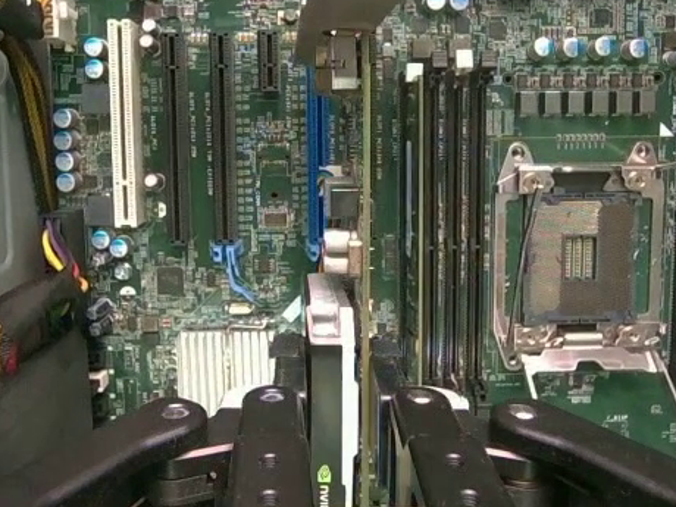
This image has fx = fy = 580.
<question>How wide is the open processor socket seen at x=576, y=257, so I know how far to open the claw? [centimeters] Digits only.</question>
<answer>7.7</answer>
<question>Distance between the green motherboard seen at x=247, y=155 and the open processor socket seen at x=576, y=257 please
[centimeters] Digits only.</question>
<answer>15.4</answer>
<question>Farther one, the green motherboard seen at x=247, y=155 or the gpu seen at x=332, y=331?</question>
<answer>green motherboard</answer>
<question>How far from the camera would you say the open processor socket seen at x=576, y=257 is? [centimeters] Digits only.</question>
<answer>25.7</answer>
